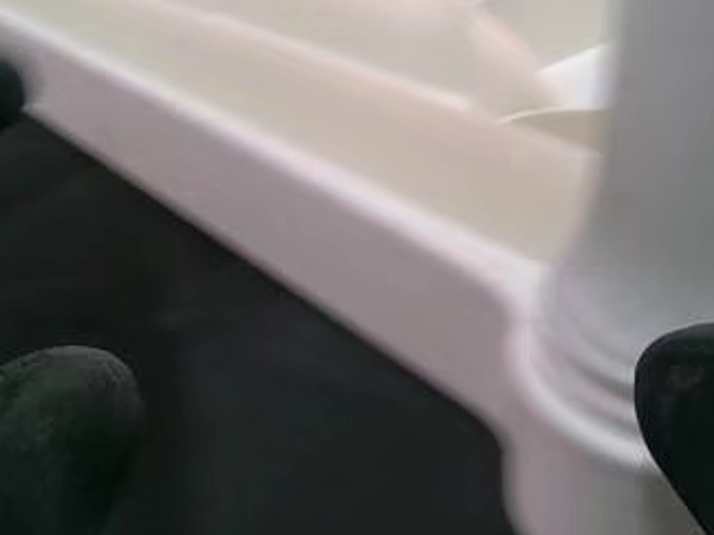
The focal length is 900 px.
If you stretched a string from point (516, 474) straight to point (109, 377), how long would it be?
8.7 centimetres
I need to know which of point (331, 419) and point (710, 219) is farther from the camera.
point (331, 419)
how far away is point (567, 454) from the camera in this shot
13.5 centimetres
depth of point (265, 362)
20.0 centimetres
Between point (109, 377) and point (516, 474), which is further from where the shot was taken?
point (516, 474)
Compute the depth of point (331, 485) in camera coordinates.
17.1 centimetres
Estimate, in the real 3D scene, the distance from point (331, 419) to point (567, 454).
6.2 centimetres
Estimate how far point (265, 362) lies from point (710, 219) in the physical scene.
11.5 centimetres
